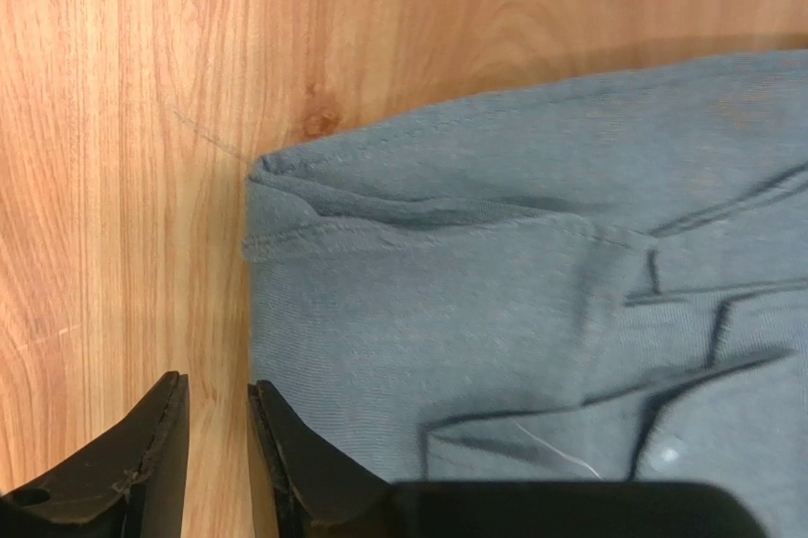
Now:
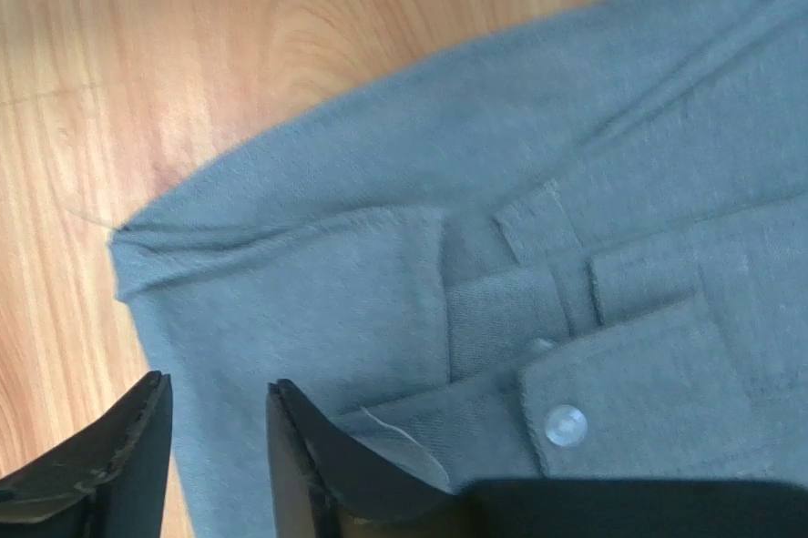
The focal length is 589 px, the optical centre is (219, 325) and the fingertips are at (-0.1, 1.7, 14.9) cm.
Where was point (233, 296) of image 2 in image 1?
[374, 273]
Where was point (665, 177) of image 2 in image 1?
out of view
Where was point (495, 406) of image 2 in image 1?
[613, 430]
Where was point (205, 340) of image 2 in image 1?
[332, 319]
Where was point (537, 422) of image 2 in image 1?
[647, 449]
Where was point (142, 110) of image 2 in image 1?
[310, 7]
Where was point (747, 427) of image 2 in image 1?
[789, 467]
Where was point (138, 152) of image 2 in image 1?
[291, 62]
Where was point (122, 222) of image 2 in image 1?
[252, 151]
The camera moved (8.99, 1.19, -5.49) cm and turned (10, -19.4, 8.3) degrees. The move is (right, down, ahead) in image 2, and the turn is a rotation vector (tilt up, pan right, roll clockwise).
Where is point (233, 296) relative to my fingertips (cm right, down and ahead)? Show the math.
Match in image 1: (374, 273)
Lens distortion: small
Without the rotation = (374, 273) rotated by (-10, 19.4, -8.3) degrees = (613, 335)
Shift in x = 613 - 233 = 380 px
Pixels from centre = 613 - 219 = 394 px
Depth = (focal length · move right - pixels from centre · move ahead) / shift = (589 · 8.99 - 394 · (-5.49)) / 380 = (5295.11 - (-2163.06)) / 380 = 7458.17 / 380 = 19.6 cm
Right of the camera = (x - centre x) · depth / focal length = (233 - 219) · 19.6 / 589 = 0.5 cm
Down from the camera = (y - centre y) · depth / focal length = (296 - 325) · 19.6 / 589 = -1.0 cm
Offset = (right, down, depth) - fingertips = (0.5, -1.0, 19.6) - (-0.1, 1.7, 14.9) = (0.6, -2.7, 4.7) cm
Between the fingers? no
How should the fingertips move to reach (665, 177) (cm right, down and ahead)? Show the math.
Match in image 1: out of view, so can't triangulate
Estimated depth ≈ 16.1 cm
Right of the camera ≈ 12.4 cm
Down from the camera ≈ -4.1 cm
Offset = (right, down, depth) - fingertips = (12.4, -4.1, 16.1) - (-0.1, 1.7, 14.9) = (12.5, -5.8, 1.2) cm
Between the fingers? no
